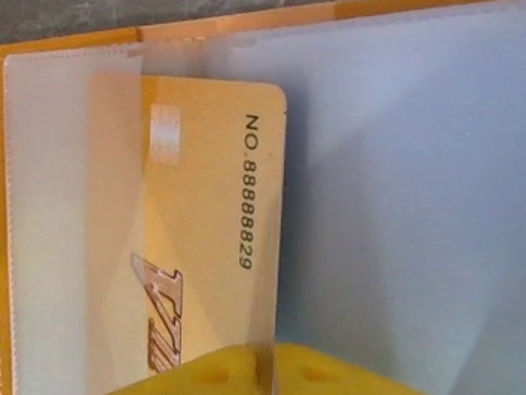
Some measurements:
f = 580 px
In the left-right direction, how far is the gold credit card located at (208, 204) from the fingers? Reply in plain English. The side-to-side move that centers the gripper on the gold credit card located at (208, 204) is 1.0 cm left.
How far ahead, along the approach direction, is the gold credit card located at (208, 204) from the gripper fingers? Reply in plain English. Along where the gripper points, the separation between its tips and the gold credit card located at (208, 204) is 1.6 cm.
